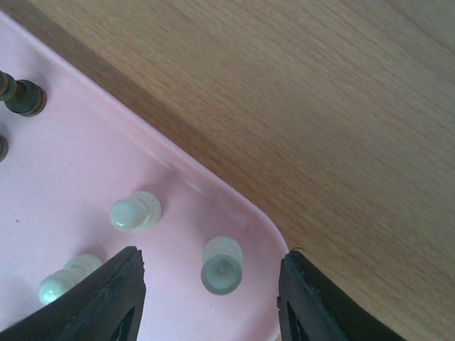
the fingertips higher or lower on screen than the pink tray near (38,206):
lower
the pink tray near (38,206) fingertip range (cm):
9
